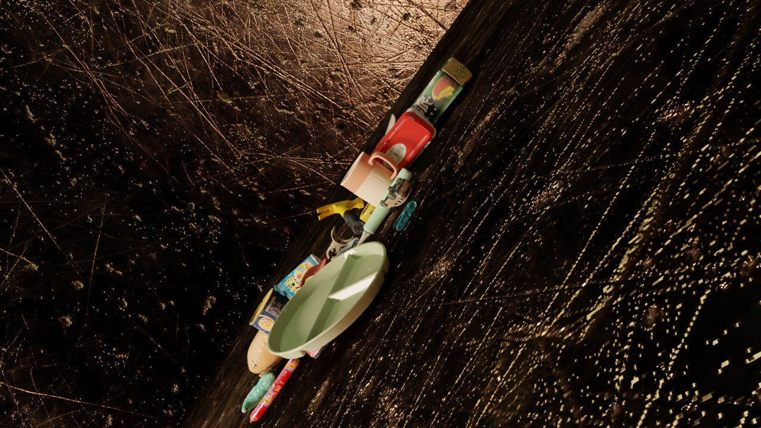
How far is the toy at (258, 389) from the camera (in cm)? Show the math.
Edge pixels: (273, 370), (242, 413)
Actual span ≈ 10.5 cm
Span in pixels = √((273 - 242)² + (413 - 370)²) = 53 px
Focal length ≈ 550 px
Depth = focal length · actual span / span in pixels = 550 · 10.5 / 53 = 109.0 cm
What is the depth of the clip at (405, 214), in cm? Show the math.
Edge pixels: (414, 200), (396, 231)
Actual span ≈ 5.7 cm
Span in pixels = √((414 - 396)² + (231 - 200)²) = 36 px
Depth = focal length · actual span / span in pixels = 550 · 5.7 / 36 = 87.1 cm
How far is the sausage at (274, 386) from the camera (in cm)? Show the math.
Edge pixels: (296, 358), (251, 422)
Actual span ≈ 13.9 cm
Span in pixels = √((296 - 251)² + (422 - 358)²) = 78 px
Depth = focal length · actual span / span in pixels = 550 · 13.9 / 78 = 98.0 cm
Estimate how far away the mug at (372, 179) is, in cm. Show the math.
Edge pixels: (385, 154), (357, 196)
Actual span ≈ 10.4 cm
Span in pixels = √((385 - 357)² + (196 - 154)²) = 50 px
Depth = focal length · actual span / span in pixels = 550 · 10.4 / 50 = 114.4 cm
